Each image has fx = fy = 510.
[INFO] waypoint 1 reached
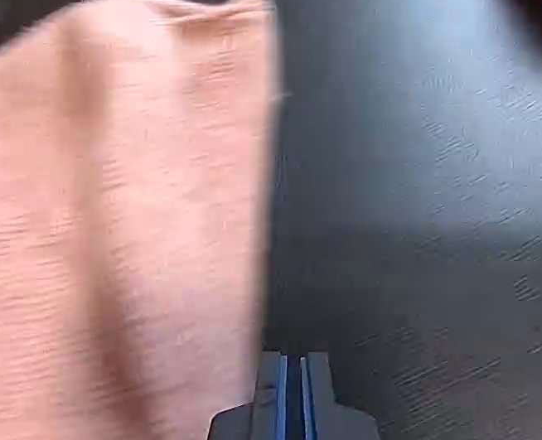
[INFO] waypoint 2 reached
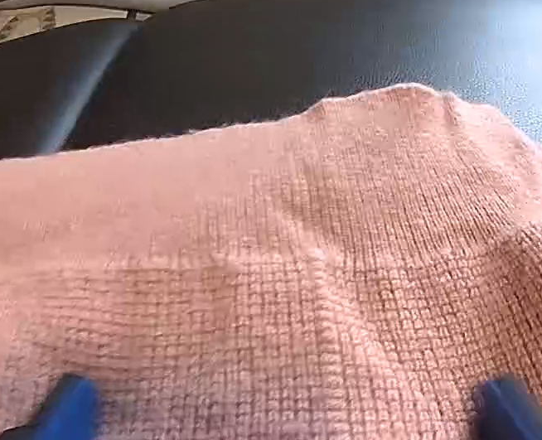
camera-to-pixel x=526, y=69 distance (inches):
9.4
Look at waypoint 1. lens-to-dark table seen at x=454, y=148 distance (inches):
7.5
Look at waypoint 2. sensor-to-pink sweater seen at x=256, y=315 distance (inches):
4.6
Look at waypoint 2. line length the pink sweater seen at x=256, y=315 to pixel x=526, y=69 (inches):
8.3
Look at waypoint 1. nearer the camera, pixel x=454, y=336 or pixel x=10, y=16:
pixel x=454, y=336
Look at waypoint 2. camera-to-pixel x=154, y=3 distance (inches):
22.9
